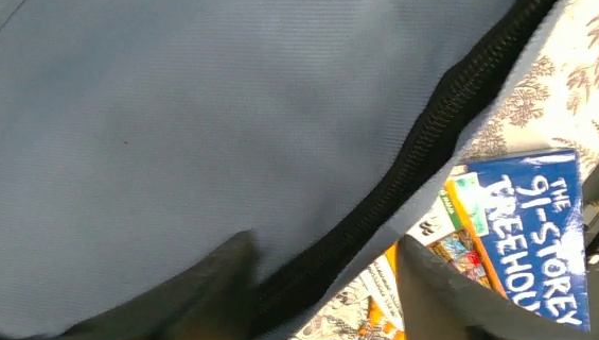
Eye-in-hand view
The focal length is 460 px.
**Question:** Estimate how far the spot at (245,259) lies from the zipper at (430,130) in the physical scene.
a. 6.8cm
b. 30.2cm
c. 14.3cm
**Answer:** a.

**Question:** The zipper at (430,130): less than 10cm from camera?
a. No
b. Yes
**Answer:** a.

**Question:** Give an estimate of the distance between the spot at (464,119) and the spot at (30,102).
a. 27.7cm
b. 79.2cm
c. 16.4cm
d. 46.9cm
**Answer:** c.

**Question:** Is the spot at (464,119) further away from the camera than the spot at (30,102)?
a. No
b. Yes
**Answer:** a.

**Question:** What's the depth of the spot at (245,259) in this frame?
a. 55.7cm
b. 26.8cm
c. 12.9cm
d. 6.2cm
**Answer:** c.

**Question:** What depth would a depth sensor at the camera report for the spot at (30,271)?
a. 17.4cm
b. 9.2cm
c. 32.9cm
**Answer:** a.

